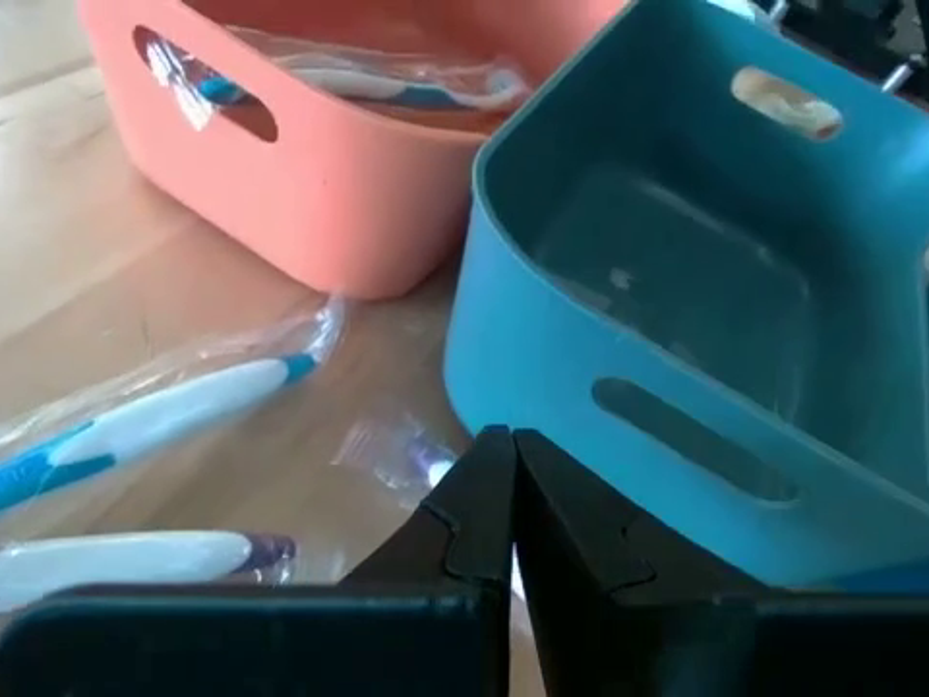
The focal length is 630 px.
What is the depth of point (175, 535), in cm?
14.7
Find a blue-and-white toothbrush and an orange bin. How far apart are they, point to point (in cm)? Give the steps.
Blue-and-white toothbrush: at (184, 407), depth ≈ 16.4 cm
Orange bin: at (331, 181), depth ≈ 16.4 cm
Offset across the image ≈ 7.1 cm
Depth offset = 16.4 − 16.4 = 0.0 cm
Total distance = √(offset across the image² + depth offset²) = √(7.1² + 0.0²) = 7.1 cm
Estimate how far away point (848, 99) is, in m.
0.253
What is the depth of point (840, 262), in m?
0.275
